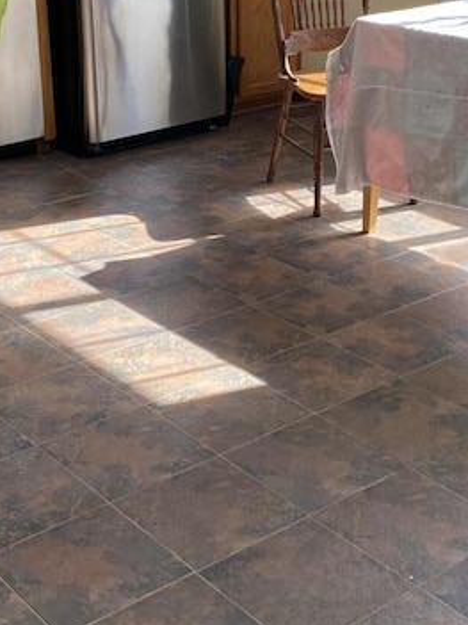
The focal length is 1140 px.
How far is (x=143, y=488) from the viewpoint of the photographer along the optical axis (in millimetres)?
2461

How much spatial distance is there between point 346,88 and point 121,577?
196 centimetres

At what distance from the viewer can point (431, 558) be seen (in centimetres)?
224

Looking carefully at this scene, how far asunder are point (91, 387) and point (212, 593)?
2.81 ft

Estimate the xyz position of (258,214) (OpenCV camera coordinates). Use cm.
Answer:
(9, -35, 405)

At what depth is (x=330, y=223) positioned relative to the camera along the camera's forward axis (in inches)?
155

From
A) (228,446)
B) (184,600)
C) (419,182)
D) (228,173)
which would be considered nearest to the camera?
(184,600)

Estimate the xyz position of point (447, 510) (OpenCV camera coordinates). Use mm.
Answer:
(433, 395, 2387)

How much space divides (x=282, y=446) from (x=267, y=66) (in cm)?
309

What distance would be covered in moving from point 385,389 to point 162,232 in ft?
4.19

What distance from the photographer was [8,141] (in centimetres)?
461

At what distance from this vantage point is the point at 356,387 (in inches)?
113

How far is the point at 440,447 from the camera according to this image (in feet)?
8.55

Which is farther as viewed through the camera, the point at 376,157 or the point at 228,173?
the point at 228,173

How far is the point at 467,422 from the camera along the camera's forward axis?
271cm

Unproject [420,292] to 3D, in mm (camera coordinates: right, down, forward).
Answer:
(553, -62, 3398)

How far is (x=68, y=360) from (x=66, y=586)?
927 mm

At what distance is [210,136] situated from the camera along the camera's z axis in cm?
504

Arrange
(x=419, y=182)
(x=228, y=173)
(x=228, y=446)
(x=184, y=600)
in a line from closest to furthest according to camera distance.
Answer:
(x=184, y=600)
(x=228, y=446)
(x=419, y=182)
(x=228, y=173)

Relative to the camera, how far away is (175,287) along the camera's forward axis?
11.2 ft

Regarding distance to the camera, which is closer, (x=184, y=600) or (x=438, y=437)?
(x=184, y=600)

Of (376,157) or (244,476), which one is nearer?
(244,476)

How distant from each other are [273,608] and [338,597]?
123mm
